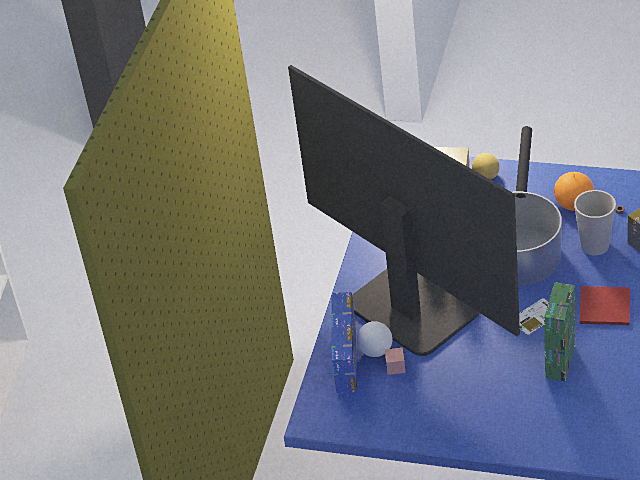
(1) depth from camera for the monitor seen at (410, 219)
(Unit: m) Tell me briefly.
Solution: I'd estimate 3.15 meters.
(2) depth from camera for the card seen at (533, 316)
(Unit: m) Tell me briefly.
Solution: I'd estimate 3.30 meters.
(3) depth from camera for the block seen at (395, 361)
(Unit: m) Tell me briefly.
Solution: I'd estimate 3.21 meters.
